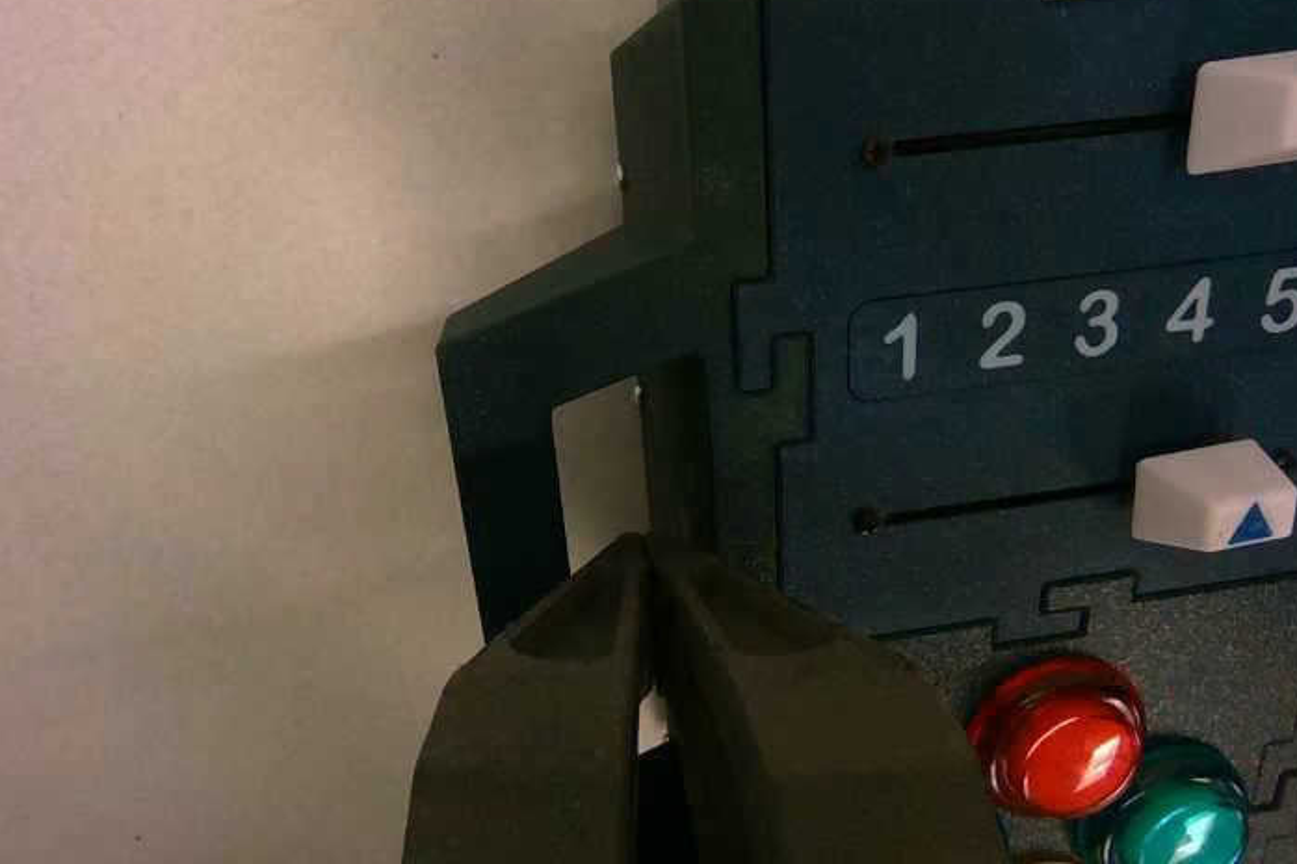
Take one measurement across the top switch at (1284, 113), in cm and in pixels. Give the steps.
True size ≈ 1.3 cm
Edges: (1276, 55), (1291, 160)
Size in pixels = √((1291 − 1276)² + (160 − 55)²) = 106 px
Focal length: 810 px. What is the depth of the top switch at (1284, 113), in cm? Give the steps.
Distance = focal length × true size / size in pixels = 810 × 1.3 / 106 = 9.9 cm
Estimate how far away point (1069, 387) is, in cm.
11.7
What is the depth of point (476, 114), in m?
0.177
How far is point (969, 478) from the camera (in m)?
0.121
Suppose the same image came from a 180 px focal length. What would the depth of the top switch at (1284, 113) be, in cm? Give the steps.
Distance = focal length × true size / size in pixels = 180 × 1.3 / 106 = 2.2 cm
